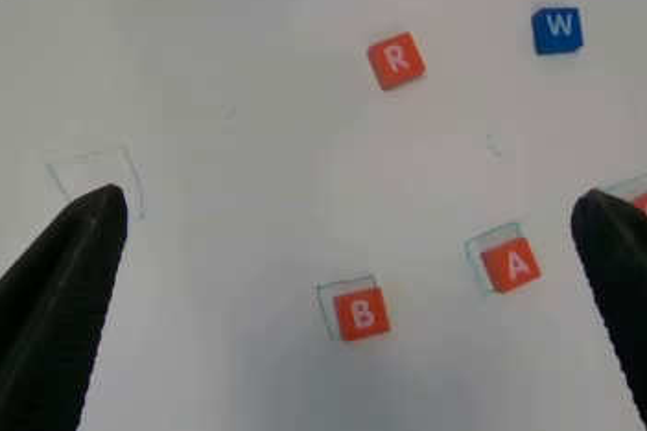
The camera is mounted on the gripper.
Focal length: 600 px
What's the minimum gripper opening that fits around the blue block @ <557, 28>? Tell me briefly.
Somewhere near 0.034 meters.

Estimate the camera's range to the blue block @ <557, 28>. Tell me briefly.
It's roughly 0.426 meters from the lens.

